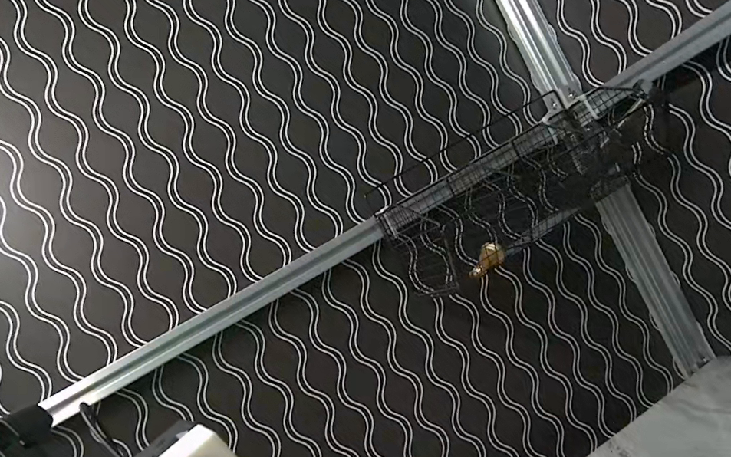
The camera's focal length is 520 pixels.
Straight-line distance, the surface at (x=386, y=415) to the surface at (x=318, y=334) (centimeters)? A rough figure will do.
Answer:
My estimate is 14 cm.
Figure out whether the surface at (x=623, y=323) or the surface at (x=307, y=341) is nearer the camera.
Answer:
The surface at (x=307, y=341) is the nearer one.
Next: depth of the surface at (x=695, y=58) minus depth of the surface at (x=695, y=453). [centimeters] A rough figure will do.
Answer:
It's 10 cm deeper.
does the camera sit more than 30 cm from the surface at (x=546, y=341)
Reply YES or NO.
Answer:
YES
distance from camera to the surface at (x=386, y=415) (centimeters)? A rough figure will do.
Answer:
I'd say 69 cm.
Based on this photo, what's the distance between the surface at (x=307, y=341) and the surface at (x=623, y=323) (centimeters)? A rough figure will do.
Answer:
The distance is about 50 cm.
